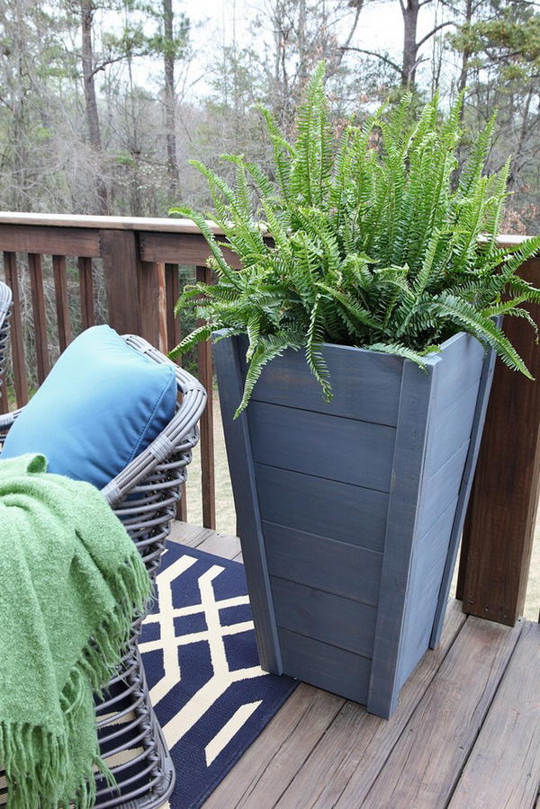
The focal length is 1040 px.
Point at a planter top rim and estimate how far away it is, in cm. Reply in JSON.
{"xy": [426, 360], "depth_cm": 201.4}
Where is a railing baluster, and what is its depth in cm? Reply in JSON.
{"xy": [207, 423], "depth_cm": 294.7}
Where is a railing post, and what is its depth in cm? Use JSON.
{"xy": [133, 288], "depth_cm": 280.9}
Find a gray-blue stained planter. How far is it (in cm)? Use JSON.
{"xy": [354, 506], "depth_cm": 216.9}
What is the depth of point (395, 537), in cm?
213.7
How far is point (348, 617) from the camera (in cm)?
226.8
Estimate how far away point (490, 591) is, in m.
2.573
